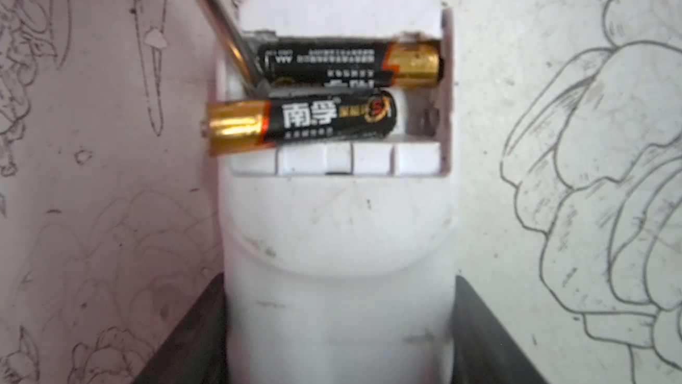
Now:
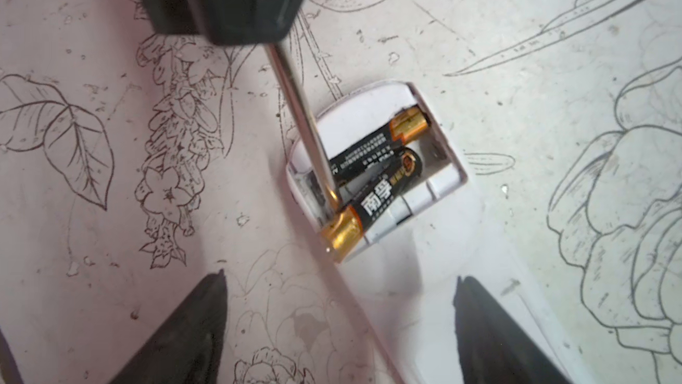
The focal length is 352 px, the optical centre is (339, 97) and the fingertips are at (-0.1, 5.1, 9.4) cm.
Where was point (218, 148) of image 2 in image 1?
[49, 55]
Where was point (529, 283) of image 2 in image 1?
[472, 255]
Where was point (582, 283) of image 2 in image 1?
[543, 254]
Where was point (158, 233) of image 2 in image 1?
out of view
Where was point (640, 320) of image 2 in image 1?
[616, 304]
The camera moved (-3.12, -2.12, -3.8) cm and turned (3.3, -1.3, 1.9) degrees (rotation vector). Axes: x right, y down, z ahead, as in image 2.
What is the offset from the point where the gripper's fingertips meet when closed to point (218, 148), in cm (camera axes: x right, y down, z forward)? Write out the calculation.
In image 1: (49, 55)
Lens distortion: small
With the camera's turn undone = (49, 55) rotated by (-3.3, 1.3, -1.9) degrees = (63, 85)
Parallax in x = 63 - 218 = -155 px
Pixels from centre = 63 - 339 = -276 px
Depth = (focal length * move right - pixels from centre * move ahead) / parallax = (352 * (-3.12) - (-276) * (-3.8)) / (-155) = (-1098.24 - 1048.8) / (-155) = -2147.04 / (-155) = 13.9 cm
Right of the camera = (x - centre x) * depth / focal length = (218 - 339) * 13.9 / 352 = -4.8 cm
Down from the camera = (y - centre y) * depth / focal length = (148 - 97) * 13.9 / 352 = 2.0 cm
From the fingertips = (right, down, depth) - fingertips = (-4.8, 2.0, 13.9) - (-0.1, 5.1, 9.4) = (-4.7, -3.1, 4.5) cm
Would the fingertips close on that exact spot? no
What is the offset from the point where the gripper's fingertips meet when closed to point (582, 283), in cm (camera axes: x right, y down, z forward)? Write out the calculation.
In image 1: (543, 254)
Lens distortion: small, but non-square pixels can throw off triangulation
Depth ~ 13.0 cm
Right of the camera ~ 9.1 cm
Down from the camera ~ 6.5 cm
From the fingertips = (right, down, depth) - fingertips = (9.1, 6.5, 13.0) - (-0.1, 5.1, 9.4) = (9.2, 1.4, 3.6) cm
Would the fingertips close on that exact spot? no
